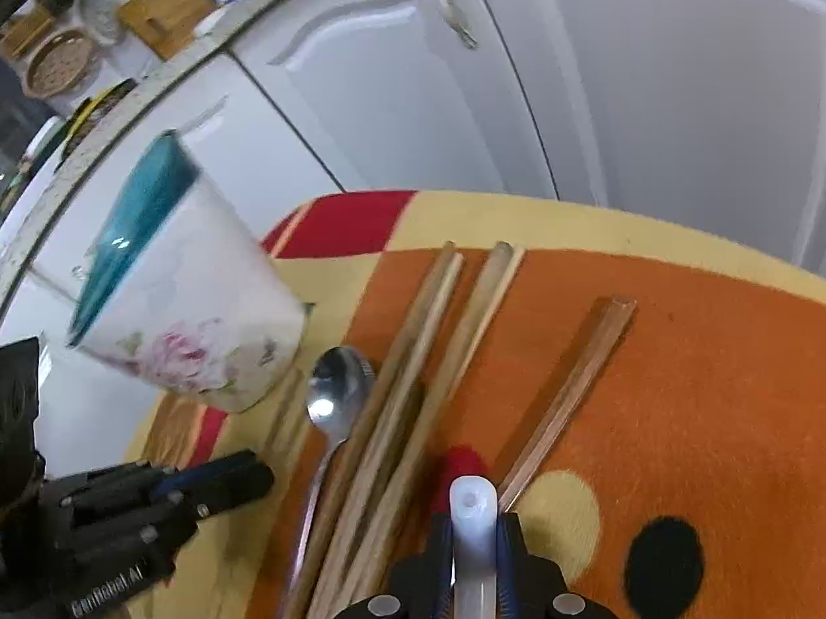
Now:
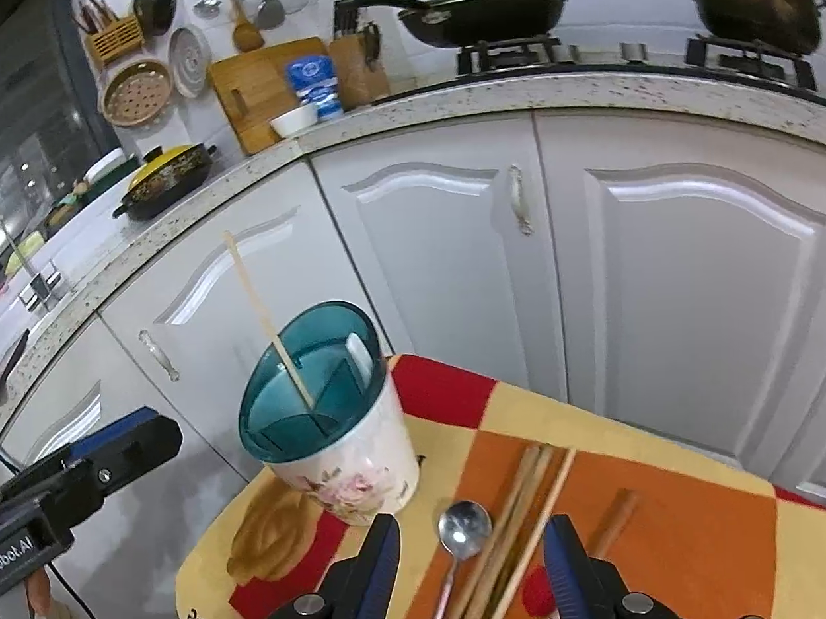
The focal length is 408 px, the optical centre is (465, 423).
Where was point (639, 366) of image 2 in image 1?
[648, 190]
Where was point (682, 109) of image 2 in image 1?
out of view
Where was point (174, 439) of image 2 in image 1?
moved
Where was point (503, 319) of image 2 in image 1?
[474, 157]
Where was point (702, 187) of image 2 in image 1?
out of view
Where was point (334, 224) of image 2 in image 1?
[272, 104]
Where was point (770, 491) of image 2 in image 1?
out of view
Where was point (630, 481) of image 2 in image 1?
[616, 286]
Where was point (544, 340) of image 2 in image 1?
[527, 173]
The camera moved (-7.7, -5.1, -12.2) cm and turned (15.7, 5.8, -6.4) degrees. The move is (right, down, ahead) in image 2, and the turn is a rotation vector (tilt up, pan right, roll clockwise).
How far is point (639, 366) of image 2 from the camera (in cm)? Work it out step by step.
Same point in image 1: (648, 190)
Lens distortion: too large to triangulate
Depth ≈ 63.2 cm
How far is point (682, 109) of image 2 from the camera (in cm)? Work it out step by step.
Same point in image 1: out of view, so can't triangulate
Depth ≈ 28.1 cm
